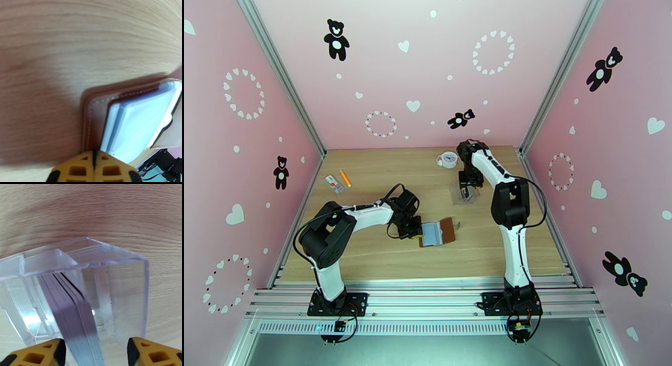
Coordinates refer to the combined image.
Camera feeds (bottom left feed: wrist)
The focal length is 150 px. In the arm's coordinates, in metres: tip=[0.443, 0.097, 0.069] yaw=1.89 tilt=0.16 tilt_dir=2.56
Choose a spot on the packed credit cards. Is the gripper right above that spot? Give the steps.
Packed credit cards: at (72, 316)
Going straight down, the gripper lands at: (89, 301)
Gap right in the picture ~ -0.014 m
Gap up in the picture ~ 0.029 m (as if seen from straight overhead; perspective puts the point's pixel below the landing spot)
Picture right, in the arm's axes = (cos(yaw), sin(yaw)) = (cos(1.89), sin(1.89)) = (-0.314, 0.949)
Picture up, in the arm's axes = (-sin(yaw), cos(yaw)) = (-0.949, -0.314)
Move = gap right * picture right + gap up * picture up = -0.014 * (-0.314, 0.949) + 0.029 * (-0.949, -0.314) = (-0.023, -0.022) m
Target = tip + move = (0.443, 0.097) + (-0.023, -0.022) = (0.420, 0.075) m
Length of the move = sqrt((-0.023)**2 + (-0.022)**2) = 0.032 m
Lined up (within 0.02 m)? 0.032 >= 0.02, so no
